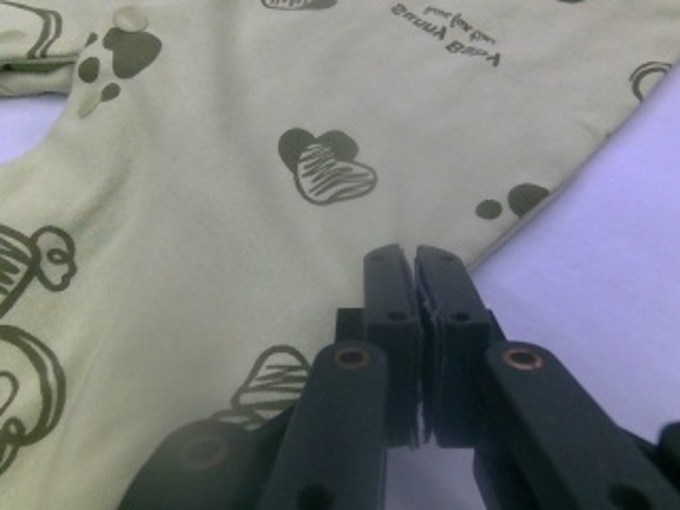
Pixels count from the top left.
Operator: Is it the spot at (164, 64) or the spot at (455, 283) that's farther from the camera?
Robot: the spot at (164, 64)
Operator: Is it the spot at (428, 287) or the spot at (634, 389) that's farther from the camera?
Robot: the spot at (634, 389)
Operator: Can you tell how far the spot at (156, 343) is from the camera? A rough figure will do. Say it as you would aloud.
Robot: ninety-four millimetres
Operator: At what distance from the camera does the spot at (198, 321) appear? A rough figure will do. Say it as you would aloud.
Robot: ninety-six millimetres
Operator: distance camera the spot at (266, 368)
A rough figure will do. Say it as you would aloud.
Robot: ninety-two millimetres
